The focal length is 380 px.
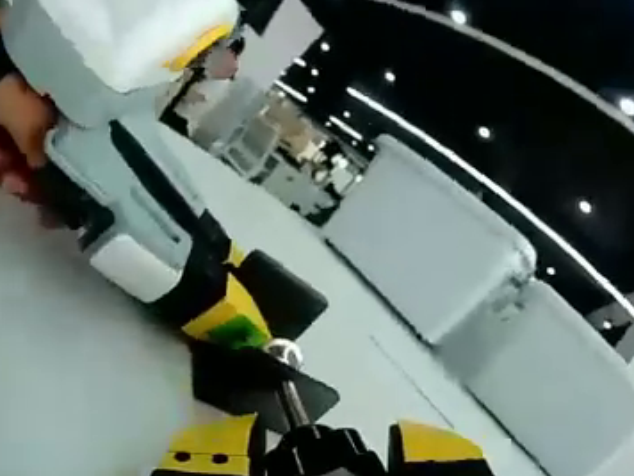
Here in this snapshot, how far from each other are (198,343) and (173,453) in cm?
8.3

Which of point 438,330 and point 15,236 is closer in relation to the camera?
point 15,236

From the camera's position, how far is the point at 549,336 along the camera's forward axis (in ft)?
1.853

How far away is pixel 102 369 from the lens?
10.5 cm

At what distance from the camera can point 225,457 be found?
0.079 metres

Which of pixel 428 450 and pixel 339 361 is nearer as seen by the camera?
pixel 428 450

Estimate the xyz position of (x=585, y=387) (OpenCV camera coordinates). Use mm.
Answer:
(472, 266, 503)

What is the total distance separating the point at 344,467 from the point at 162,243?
0.292 ft

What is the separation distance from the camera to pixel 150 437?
0.319 feet

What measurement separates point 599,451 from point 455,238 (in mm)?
516

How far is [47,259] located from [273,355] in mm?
99

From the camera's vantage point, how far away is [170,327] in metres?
0.157

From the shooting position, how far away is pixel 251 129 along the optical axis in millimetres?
3107

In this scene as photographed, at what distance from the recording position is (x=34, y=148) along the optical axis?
0.308 feet

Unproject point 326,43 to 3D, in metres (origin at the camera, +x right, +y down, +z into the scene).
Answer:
(0.119, -2.690, 4.723)

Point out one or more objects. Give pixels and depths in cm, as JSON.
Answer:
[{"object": "fixture", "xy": [323, 473], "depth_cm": 8.1}, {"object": "bins", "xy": [446, 257], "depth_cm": 69.5}]

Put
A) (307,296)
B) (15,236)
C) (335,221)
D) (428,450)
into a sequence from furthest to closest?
1. (335,221)
2. (307,296)
3. (15,236)
4. (428,450)

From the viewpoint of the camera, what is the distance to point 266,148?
10.054 ft
